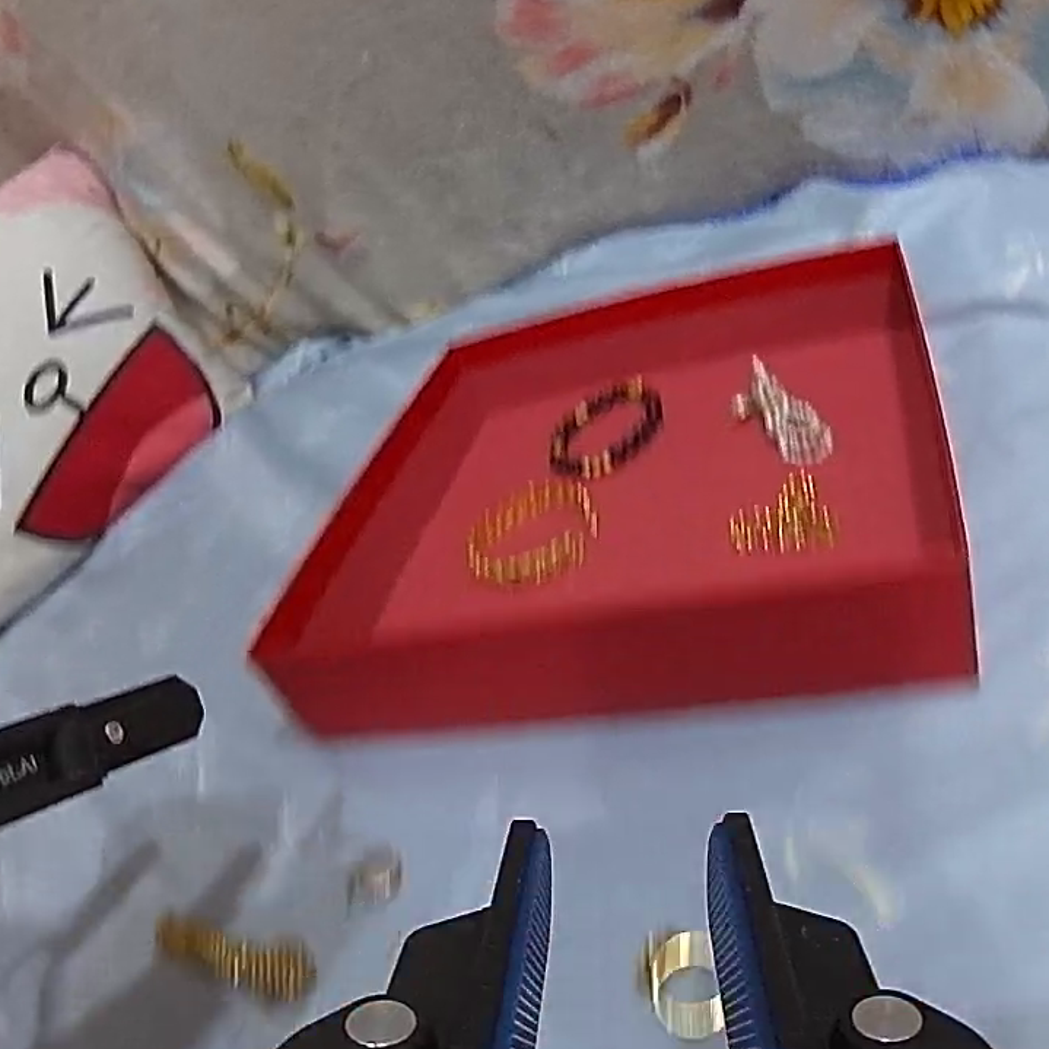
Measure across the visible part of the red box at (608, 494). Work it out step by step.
True size: about 25.5 cm
Edges: (327, 523), (951, 459)
Size in the image = sqrt((951 - 327)^2 + (523 - 459)^2) = 627 px
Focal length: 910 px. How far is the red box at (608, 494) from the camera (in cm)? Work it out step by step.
Distance = focal length * true size / size in the image = 910 * 25.5 / 627 = 37.0 cm
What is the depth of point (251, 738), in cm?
35.0
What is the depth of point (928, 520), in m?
0.309
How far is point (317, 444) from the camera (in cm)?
52.9
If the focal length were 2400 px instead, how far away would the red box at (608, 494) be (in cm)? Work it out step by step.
Distance = focal length * true size / size in the image = 2400 * 25.5 / 627 = 97.6 cm
